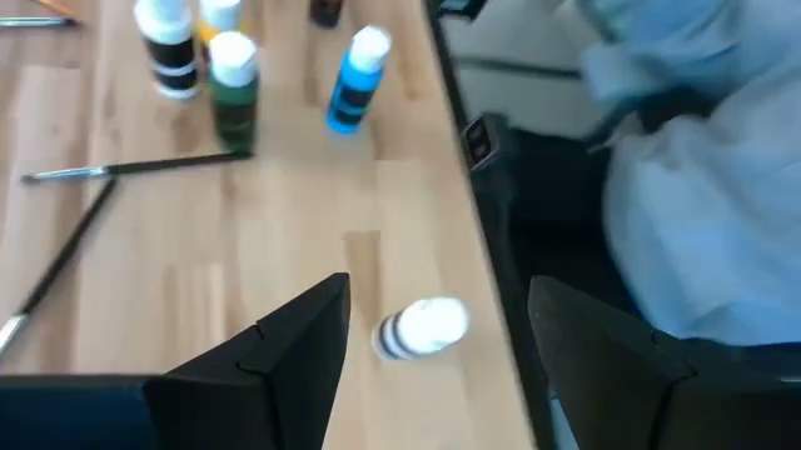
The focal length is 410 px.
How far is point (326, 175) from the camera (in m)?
0.36
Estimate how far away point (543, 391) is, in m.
0.35
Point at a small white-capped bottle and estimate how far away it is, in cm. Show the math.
Pixel: (423, 328)
Endpoints: (408, 305), (432, 353)
Apparent size = sqrt((432 - 408)**2 + (353 - 305)**2) = 54 px
Actual size ~ 3.3 cm
Distance from the camera = focal length * actual size / apparent size = 410 * 3.3 / 54 = 25.1 cm
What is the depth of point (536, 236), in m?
0.69
